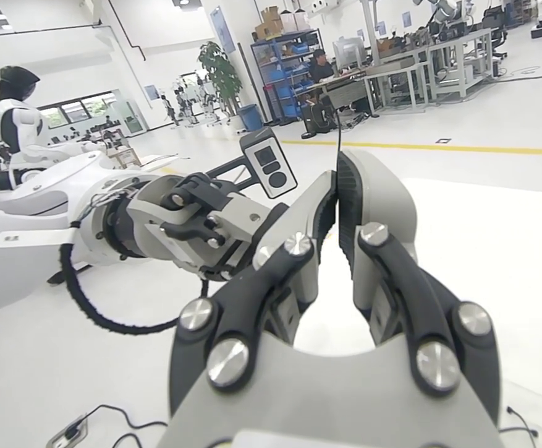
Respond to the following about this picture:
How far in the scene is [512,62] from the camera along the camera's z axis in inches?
134.00

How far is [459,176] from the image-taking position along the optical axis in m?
1.73

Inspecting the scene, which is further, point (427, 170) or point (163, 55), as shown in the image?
point (163, 55)

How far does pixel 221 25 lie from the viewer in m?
4.88

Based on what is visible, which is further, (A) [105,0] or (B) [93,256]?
(A) [105,0]

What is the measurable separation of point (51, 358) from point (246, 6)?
5368mm

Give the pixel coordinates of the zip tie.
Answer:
(338,134)

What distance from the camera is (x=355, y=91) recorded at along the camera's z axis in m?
3.84

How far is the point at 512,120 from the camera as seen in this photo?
208.4cm

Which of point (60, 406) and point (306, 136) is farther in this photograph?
point (306, 136)

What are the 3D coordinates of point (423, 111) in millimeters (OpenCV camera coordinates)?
(2078, -1522, 3219)

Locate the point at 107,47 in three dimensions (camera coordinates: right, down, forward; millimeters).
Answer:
(-3597, -4040, 6557)

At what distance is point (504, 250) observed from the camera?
382 mm

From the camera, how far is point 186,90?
6.63 metres

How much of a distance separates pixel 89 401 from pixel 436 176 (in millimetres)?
2265

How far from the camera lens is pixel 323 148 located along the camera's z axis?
3.40 m

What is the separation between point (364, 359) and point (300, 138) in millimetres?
4255

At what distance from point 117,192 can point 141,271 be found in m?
2.30
